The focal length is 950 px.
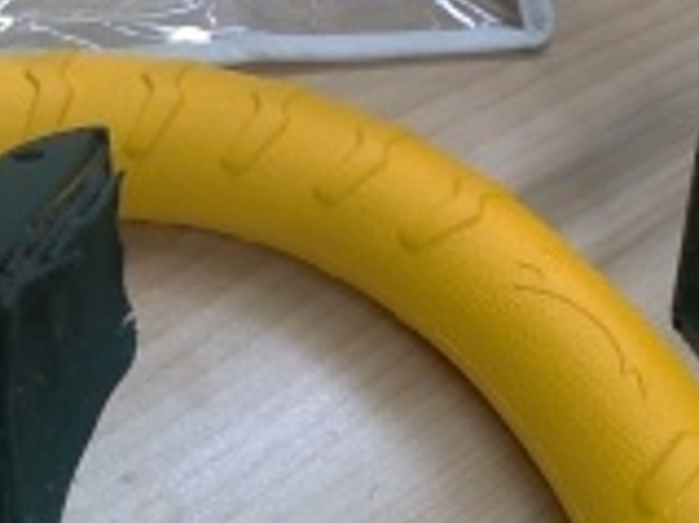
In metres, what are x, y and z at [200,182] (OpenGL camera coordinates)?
(-0.035, 0.019, -0.222)

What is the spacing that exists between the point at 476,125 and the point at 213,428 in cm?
13.5

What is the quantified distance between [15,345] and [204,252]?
6.67 inches

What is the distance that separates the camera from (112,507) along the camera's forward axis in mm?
203

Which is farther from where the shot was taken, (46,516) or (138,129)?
(138,129)

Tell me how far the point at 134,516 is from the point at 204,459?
0.020m

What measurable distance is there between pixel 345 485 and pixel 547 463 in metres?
0.046

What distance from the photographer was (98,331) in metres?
0.096

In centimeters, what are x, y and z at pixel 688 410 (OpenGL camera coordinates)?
(7.2, -3.2, -20.4)

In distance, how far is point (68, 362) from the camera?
0.088 m

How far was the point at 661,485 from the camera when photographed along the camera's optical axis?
0.197 metres

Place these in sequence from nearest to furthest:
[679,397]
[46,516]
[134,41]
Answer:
[46,516]
[679,397]
[134,41]

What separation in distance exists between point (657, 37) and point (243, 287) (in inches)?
7.96

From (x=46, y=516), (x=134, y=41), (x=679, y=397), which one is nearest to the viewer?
(x=46, y=516)

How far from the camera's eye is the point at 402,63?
12.11 inches

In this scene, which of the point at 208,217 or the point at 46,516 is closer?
the point at 46,516

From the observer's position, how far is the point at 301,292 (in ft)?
0.805

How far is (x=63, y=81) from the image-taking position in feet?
0.699

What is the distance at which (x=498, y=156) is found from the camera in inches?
11.60

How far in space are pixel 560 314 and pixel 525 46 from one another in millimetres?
139

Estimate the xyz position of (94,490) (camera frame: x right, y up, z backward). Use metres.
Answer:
(-0.054, -0.048, -0.204)

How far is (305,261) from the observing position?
0.238 m
